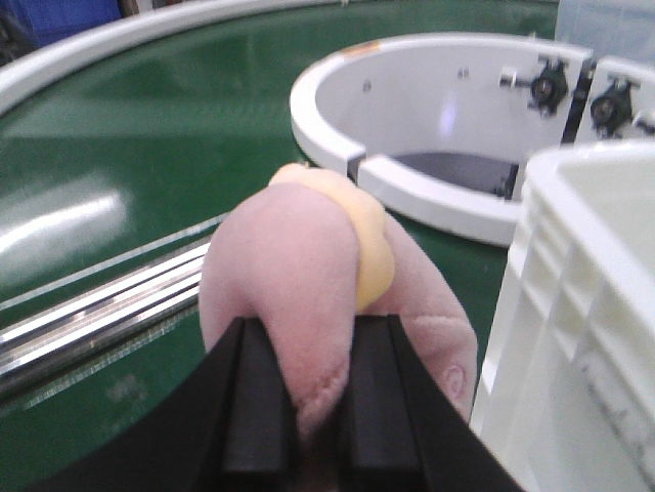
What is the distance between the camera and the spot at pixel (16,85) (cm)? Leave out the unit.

91

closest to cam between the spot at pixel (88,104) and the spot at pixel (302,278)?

spot at pixel (302,278)

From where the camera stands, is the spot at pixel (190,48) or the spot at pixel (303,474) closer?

spot at pixel (303,474)

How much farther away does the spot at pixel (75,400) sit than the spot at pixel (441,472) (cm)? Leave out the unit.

34

